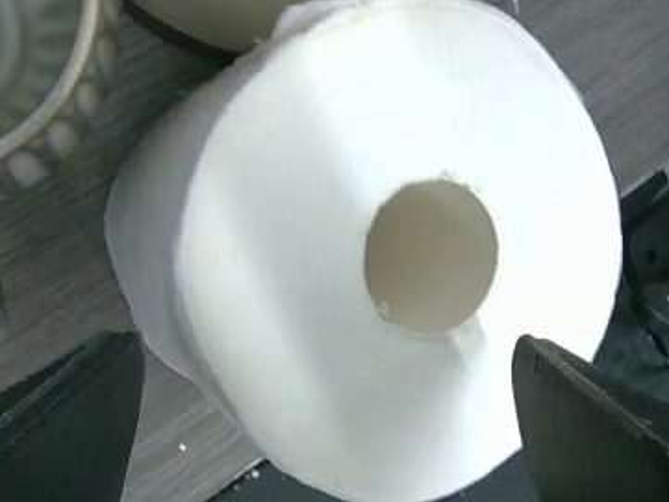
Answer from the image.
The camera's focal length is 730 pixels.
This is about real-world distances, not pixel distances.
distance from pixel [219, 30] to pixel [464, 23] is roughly 69 millimeters
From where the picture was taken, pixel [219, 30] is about 193 millimeters away.
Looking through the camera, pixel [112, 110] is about 224 millimeters away.
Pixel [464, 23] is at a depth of 158 millimeters.
